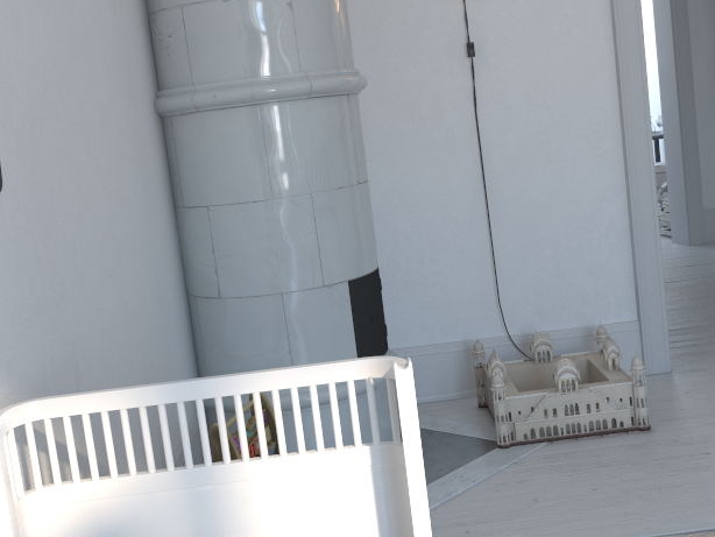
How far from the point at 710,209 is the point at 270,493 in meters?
6.01

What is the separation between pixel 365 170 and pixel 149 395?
6.93 ft

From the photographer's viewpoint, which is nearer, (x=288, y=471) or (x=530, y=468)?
(x=288, y=471)

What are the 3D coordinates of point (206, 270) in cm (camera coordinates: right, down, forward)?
(-51, 1, 353)

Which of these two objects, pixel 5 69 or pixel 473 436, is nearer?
pixel 5 69

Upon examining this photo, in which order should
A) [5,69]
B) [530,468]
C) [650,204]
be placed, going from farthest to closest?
[650,204] > [530,468] > [5,69]

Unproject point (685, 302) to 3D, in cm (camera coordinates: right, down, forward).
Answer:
(172, 18, 539)

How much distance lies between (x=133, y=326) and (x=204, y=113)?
0.90 m

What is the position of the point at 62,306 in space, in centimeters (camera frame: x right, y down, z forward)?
(-61, 8, 216)

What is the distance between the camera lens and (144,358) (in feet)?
9.54

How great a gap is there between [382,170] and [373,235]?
45 cm

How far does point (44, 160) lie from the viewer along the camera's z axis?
7.07ft

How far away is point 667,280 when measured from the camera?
6.01 meters

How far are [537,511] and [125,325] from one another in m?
1.29

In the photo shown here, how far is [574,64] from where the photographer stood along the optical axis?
404cm

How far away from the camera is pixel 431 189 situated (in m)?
4.10

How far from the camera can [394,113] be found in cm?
405

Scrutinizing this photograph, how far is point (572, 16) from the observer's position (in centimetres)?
401

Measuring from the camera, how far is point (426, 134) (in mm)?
4065

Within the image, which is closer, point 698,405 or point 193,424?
point 193,424

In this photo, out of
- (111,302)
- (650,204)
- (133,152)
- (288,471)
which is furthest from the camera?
(650,204)

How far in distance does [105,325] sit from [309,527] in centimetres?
99

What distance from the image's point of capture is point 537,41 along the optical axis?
13.2 feet
